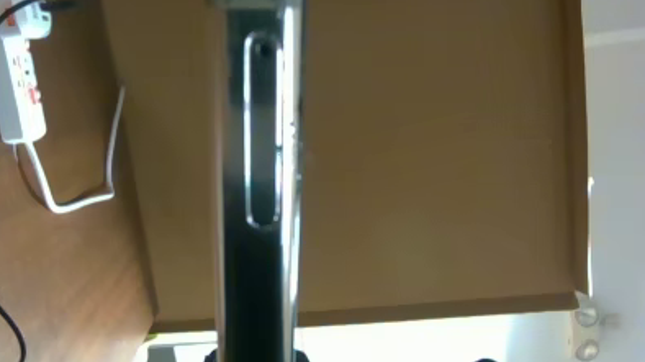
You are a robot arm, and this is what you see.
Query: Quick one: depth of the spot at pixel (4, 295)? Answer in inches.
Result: 19.0
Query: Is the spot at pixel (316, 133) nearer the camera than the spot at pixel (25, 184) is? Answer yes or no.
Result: No.
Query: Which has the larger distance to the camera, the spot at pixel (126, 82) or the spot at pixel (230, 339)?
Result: spot at pixel (126, 82)
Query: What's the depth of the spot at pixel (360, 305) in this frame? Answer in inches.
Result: 37.4
